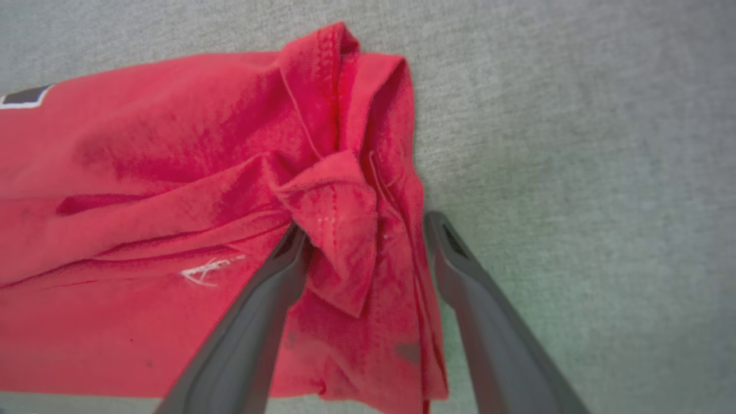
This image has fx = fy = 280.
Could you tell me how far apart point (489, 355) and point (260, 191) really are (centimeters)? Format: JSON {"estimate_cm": 8.2}
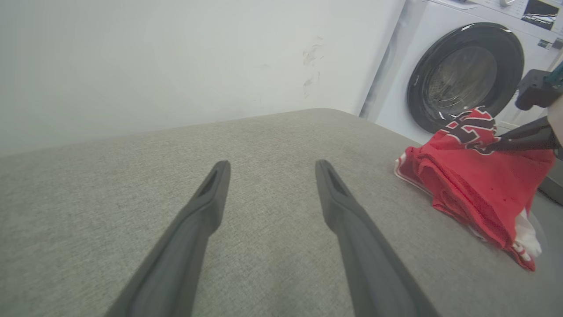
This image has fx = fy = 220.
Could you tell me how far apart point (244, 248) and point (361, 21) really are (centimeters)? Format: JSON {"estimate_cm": 95.4}
